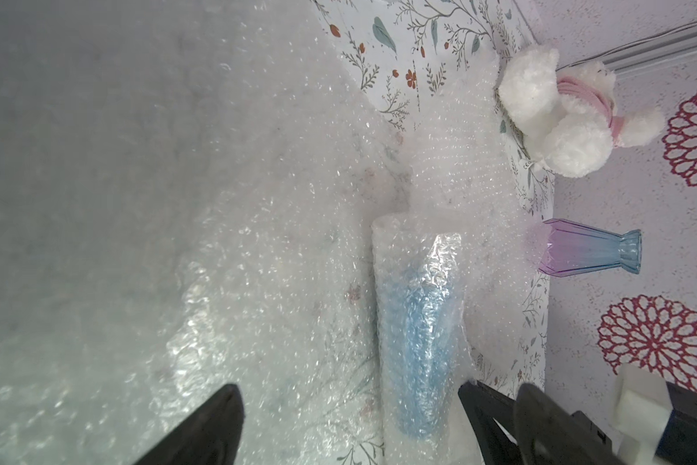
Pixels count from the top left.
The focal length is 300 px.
### How far am I from the bubble wrap at (x=419, y=245), measured at the fingertips (m)? No need to be exact.
0.13 meters

